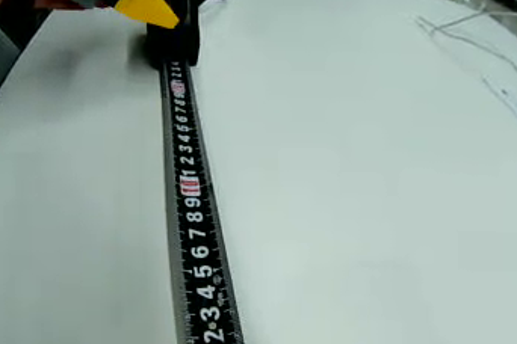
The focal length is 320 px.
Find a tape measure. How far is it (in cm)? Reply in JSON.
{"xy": [213, 341], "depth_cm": 12.1}
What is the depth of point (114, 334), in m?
0.130
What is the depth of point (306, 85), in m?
0.229
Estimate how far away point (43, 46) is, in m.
0.307
